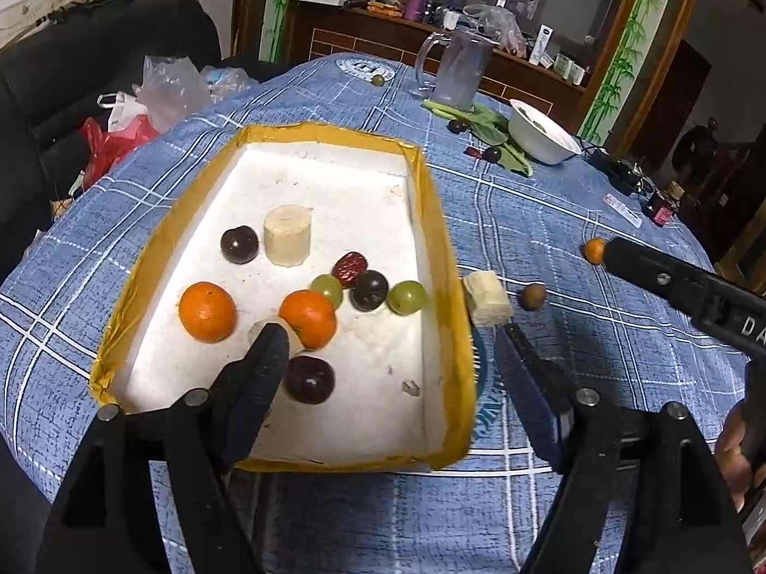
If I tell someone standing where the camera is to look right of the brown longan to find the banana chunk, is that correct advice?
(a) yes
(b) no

b

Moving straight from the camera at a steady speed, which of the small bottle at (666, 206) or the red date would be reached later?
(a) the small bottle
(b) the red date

a

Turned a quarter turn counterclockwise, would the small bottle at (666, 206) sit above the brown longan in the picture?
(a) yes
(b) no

a

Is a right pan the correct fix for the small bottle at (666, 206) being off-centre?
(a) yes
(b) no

a

